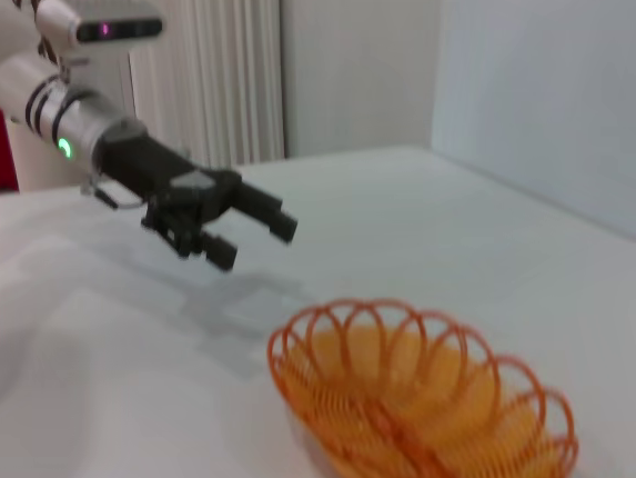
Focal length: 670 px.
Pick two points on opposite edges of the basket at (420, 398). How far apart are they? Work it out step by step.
True size ≈ 13.8 cm
Edges: (282, 396), (563, 396)
Apparent size = 563 − 282 = 281 px
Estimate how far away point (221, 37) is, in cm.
157.5
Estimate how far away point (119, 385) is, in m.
0.432
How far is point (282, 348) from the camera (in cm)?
39.9
